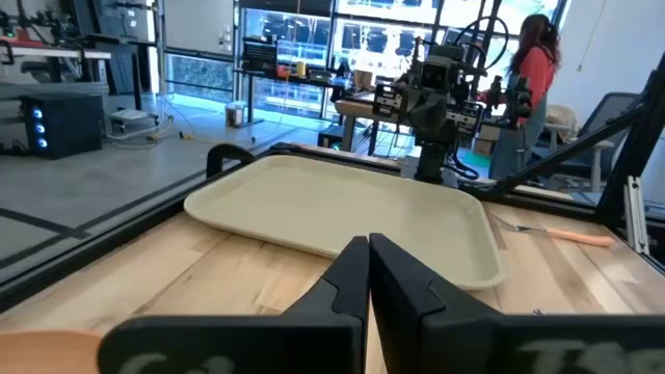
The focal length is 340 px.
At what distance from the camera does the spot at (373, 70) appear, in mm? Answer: Around 4409 mm.
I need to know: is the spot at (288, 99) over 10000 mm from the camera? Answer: Nope.
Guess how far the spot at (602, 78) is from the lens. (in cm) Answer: Around 336.0 cm.
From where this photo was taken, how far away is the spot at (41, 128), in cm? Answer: Around 292.3 cm.
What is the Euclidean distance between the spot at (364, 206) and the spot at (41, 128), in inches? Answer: Around 139.9 in.
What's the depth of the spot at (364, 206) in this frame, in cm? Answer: Around 61.6 cm.
